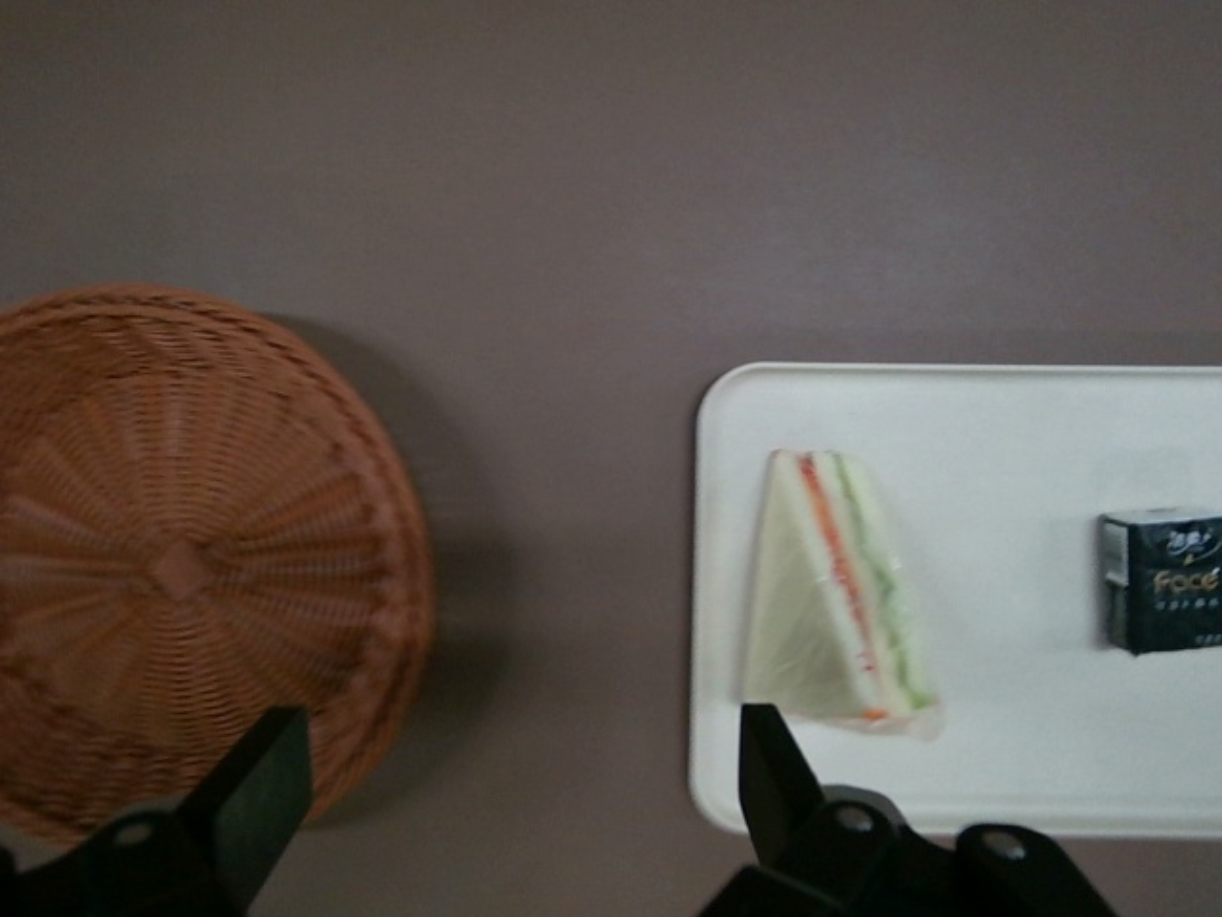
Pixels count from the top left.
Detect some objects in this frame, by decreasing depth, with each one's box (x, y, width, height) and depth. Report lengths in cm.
1. white tray: [689, 363, 533, 474], 40.8 cm
2. brown wicker basket: [0, 287, 433, 555], 40.1 cm
3. small black box: [1100, 508, 122, 147], 37.8 cm
4. wrapped sandwich: [745, 451, 193, 283], 34.5 cm

